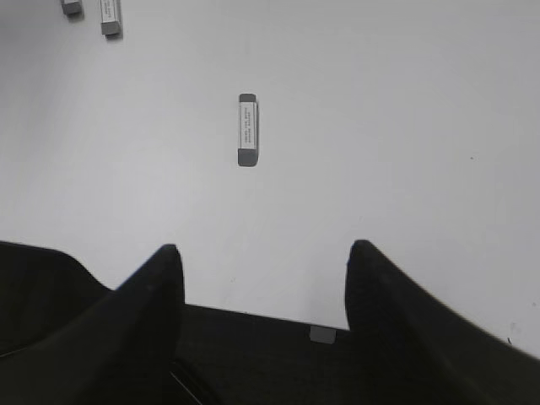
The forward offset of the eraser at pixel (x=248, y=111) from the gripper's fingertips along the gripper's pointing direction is 0.252m.
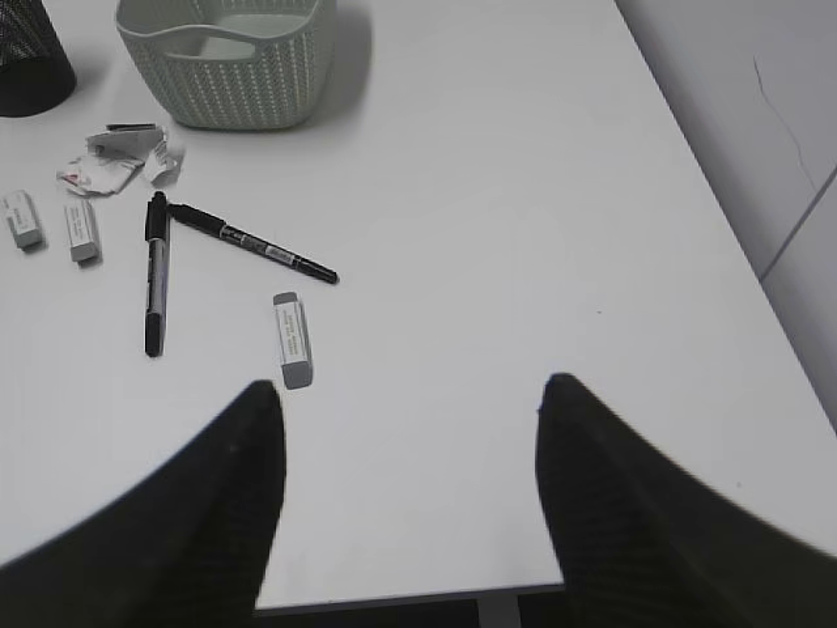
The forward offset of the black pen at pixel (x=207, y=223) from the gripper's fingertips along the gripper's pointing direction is 0.338m.
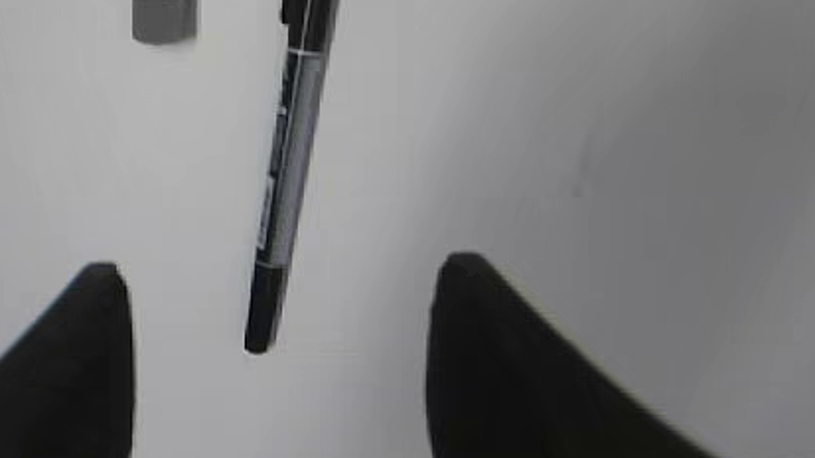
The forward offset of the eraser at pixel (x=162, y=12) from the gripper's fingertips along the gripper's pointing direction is 0.163m.
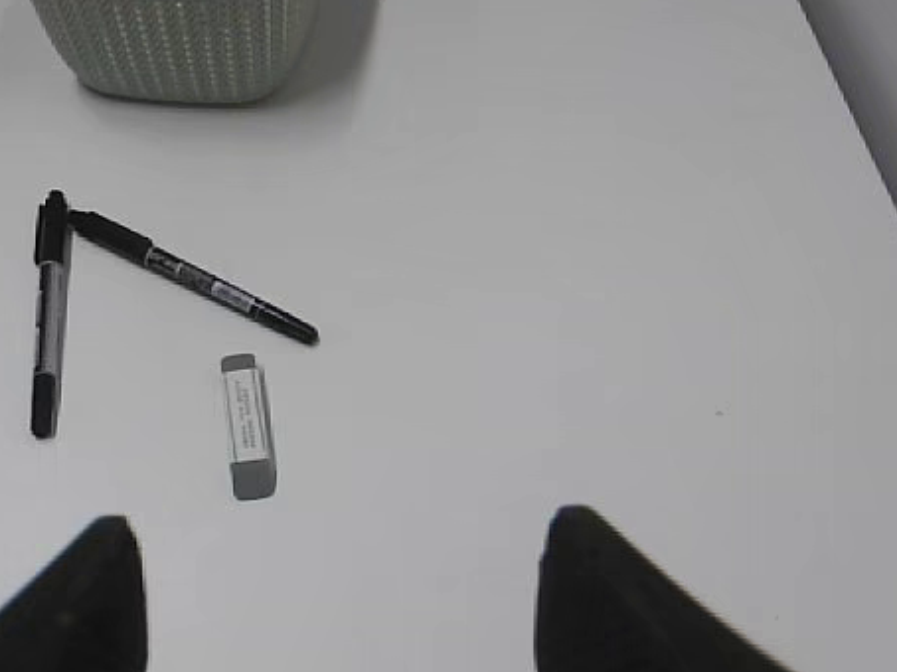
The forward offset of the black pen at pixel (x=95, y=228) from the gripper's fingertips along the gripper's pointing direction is 0.355m.
